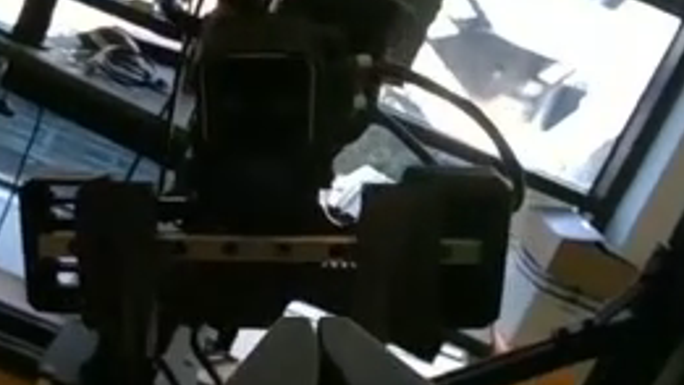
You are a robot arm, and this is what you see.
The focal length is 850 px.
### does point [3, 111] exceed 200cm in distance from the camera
no

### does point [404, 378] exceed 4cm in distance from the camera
yes

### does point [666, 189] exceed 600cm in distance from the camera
no

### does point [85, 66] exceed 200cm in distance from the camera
no

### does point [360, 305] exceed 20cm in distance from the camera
yes

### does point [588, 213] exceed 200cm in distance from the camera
yes

